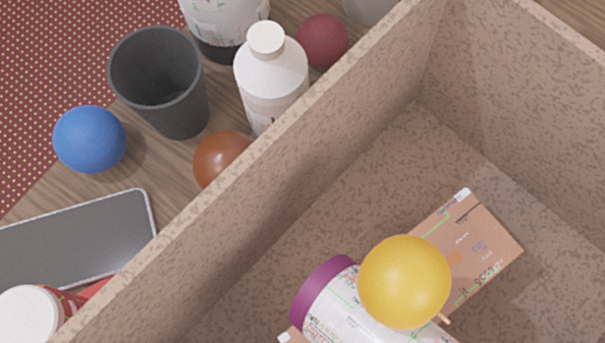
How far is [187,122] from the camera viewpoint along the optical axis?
0.555 metres

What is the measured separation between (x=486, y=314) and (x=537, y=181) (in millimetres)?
134

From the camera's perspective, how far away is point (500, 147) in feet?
1.770

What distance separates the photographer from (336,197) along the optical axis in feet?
1.867

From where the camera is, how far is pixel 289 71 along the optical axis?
48.8cm

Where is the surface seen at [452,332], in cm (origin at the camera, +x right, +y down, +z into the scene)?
(13.9, 14.9, 52.2)

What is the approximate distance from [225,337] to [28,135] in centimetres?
128.4

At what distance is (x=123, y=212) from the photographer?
56.7 cm

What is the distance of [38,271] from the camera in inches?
21.69

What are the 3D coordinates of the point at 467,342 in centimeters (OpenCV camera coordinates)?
(15.2, 15.7, 51.9)

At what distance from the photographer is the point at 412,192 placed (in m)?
0.568

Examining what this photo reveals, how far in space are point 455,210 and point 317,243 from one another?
138mm

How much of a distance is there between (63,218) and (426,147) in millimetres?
366

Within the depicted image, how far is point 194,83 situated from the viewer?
1.661ft

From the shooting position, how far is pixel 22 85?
1646mm

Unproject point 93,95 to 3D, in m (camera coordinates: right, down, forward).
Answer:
(-0.579, -0.210, 1.627)
